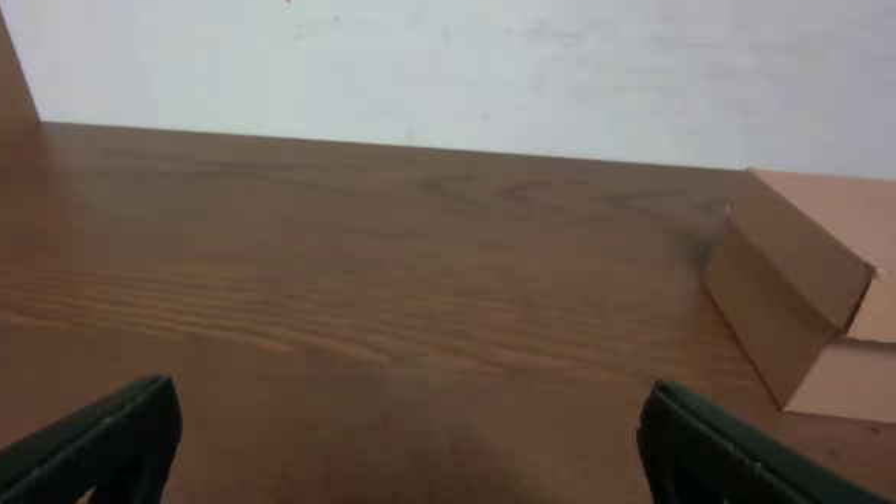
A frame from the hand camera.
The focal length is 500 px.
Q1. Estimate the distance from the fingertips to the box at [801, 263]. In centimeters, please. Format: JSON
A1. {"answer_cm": 30.3}

